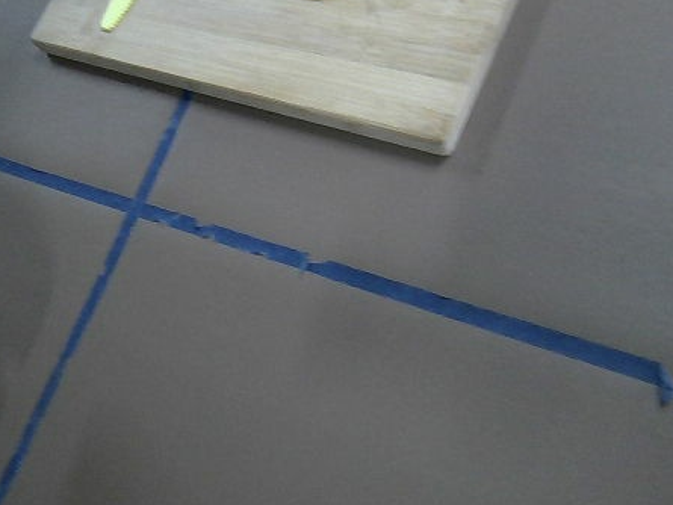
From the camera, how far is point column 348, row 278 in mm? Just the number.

375

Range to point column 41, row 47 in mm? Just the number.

507

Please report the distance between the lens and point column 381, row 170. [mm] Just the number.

391

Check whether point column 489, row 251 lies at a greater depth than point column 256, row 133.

Nope.

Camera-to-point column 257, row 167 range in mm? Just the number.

419

